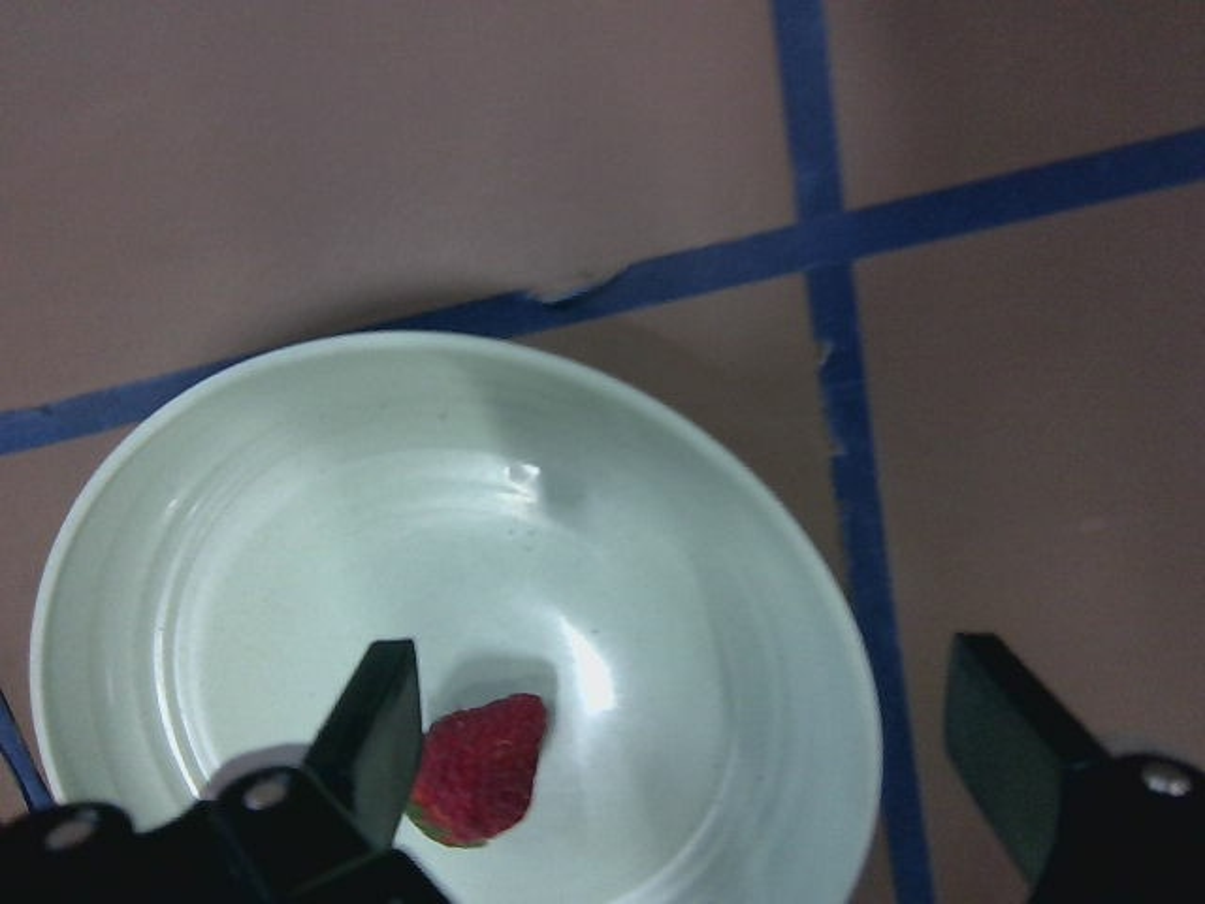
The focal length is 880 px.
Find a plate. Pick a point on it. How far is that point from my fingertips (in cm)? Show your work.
Where the fingertips would meet: pixel (680, 663), depth ≈ 15.9 cm
Plate: pixel (482, 500), depth ≈ 19.7 cm
Ahead = object depth - fingertip depth = 19.7 - 15.9 = 3.8 cm
Right of the fingertips ≈ -4.2 cm
Down from the fingertips ≈ -2.7 cm
Straight-line distance = √(ahead² + right² + down²) = √(3.8² + (-4.2)² + (-2.7)²) = 6.3 cm
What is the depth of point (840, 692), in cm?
19.0
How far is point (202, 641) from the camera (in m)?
0.21
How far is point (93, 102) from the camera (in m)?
0.19
